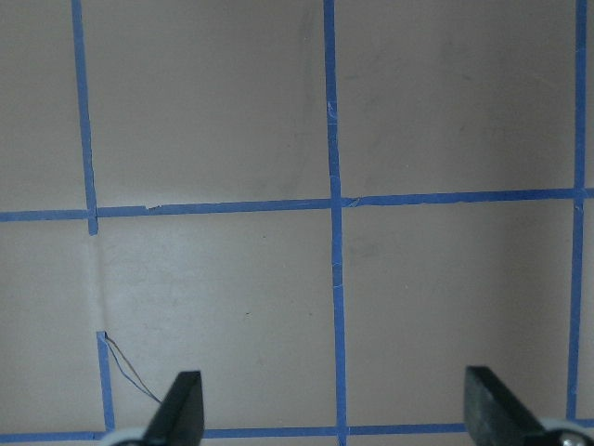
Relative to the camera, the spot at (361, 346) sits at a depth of 442 millimeters.
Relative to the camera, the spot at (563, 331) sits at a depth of 436 millimeters.
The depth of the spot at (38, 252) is 441 millimeters.
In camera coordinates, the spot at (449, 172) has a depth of 422 millimeters.
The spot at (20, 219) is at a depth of 437 millimeters.
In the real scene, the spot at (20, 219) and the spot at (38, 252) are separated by 37 millimeters, point to point.
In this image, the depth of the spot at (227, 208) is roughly 431 millimeters.
